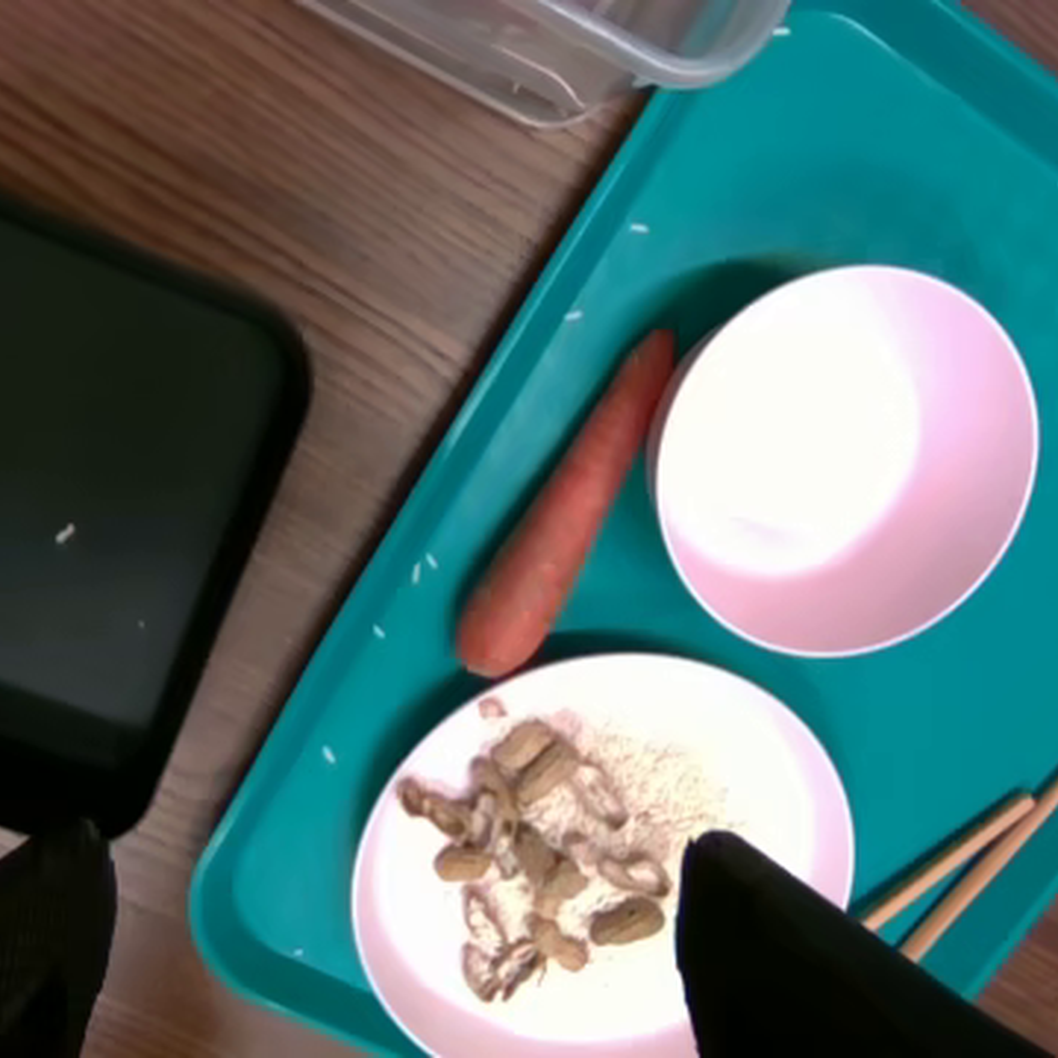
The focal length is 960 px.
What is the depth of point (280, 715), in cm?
32.9
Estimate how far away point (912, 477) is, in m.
0.323
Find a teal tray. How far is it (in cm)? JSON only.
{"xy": [897, 148], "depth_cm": 31.3}
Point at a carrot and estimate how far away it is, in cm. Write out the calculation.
Location: (518, 601)
Endpoints: (477, 671), (670, 334)
Size in the image = √((670 − 477)² + (671 − 334)²) = 388 px
Actual size ≈ 12.7 cm
Depth = focal length × actual size ÷ size in the image = 960 × 12.7 ÷ 388 = 31.4 cm
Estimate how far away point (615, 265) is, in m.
0.314
